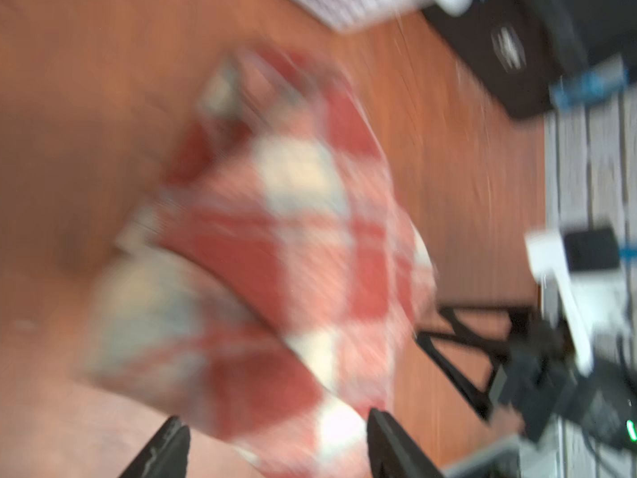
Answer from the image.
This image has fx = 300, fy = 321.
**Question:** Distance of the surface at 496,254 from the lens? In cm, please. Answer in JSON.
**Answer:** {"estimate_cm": 49.9}

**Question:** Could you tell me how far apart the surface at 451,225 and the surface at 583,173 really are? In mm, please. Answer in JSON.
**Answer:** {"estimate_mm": 432}

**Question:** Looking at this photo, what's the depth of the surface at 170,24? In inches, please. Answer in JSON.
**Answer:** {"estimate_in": 7.9}

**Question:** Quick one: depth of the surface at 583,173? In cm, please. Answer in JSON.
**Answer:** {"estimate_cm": 66.2}

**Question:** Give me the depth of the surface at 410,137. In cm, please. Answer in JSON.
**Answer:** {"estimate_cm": 37.2}

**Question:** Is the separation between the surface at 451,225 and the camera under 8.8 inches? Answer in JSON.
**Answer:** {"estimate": false}

